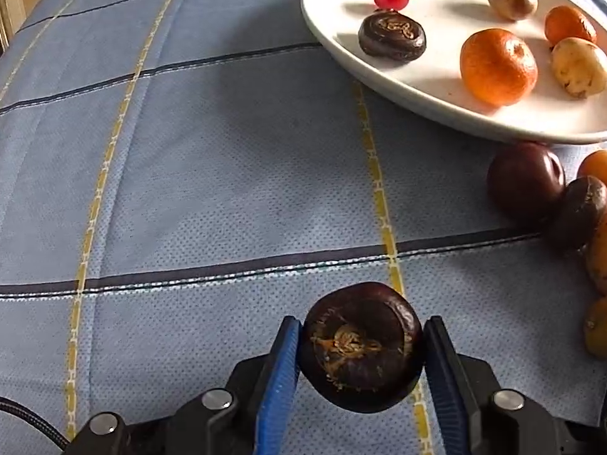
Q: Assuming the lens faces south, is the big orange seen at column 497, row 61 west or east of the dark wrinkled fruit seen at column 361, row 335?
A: west
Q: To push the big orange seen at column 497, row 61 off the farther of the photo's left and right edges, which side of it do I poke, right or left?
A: right
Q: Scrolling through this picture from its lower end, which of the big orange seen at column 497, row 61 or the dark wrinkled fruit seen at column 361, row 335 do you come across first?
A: the dark wrinkled fruit
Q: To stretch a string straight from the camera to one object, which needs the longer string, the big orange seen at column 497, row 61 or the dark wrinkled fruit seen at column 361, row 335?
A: the big orange
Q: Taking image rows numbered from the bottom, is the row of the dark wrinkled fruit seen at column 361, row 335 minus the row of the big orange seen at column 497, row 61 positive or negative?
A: negative
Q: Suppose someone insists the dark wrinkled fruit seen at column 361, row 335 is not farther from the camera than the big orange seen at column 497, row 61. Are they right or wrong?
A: right
